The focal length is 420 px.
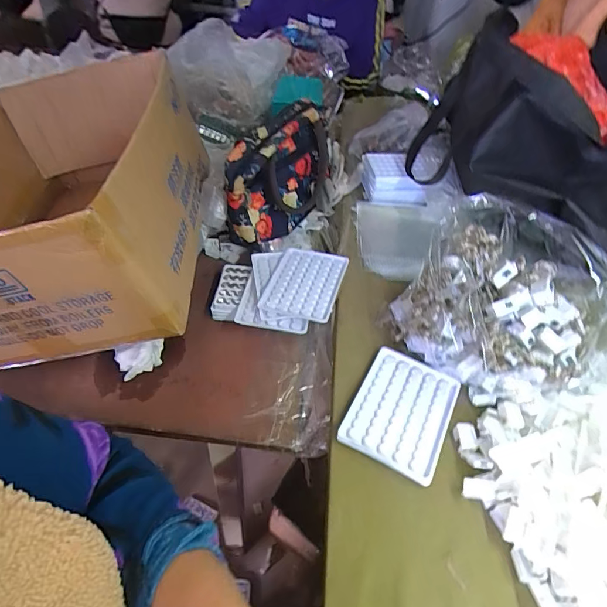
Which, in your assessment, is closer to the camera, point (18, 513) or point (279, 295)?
point (18, 513)

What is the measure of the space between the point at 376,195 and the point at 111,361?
46.9cm

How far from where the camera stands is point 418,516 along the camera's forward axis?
36.2 centimetres

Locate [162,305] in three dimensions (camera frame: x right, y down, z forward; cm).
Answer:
(-14.2, 0.2, 41.9)

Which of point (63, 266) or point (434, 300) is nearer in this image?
point (63, 266)

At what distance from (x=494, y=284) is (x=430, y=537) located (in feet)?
0.827

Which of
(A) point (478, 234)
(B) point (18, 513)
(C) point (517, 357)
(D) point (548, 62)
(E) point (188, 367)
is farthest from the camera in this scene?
(D) point (548, 62)

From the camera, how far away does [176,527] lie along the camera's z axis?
29.9 centimetres

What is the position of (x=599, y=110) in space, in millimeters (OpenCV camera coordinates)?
(417, -272, 586)

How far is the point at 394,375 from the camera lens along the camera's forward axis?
0.459m

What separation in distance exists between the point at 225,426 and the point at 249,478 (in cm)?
65.4

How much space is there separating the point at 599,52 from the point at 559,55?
0.161 meters

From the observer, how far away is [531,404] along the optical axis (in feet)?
1.357

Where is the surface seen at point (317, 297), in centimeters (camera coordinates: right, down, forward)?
(1.8, -0.8, 54.8)

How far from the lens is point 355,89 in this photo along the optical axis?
4.376 feet

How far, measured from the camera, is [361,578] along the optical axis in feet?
1.074

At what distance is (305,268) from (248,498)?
732 mm

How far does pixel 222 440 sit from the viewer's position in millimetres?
453

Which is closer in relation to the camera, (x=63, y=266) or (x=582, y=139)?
(x=63, y=266)

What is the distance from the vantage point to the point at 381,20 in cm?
129.4

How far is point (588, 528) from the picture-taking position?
333mm

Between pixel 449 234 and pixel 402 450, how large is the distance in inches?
9.21

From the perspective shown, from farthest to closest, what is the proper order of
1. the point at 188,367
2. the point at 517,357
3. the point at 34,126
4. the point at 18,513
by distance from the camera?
1. the point at 34,126
2. the point at 188,367
3. the point at 517,357
4. the point at 18,513
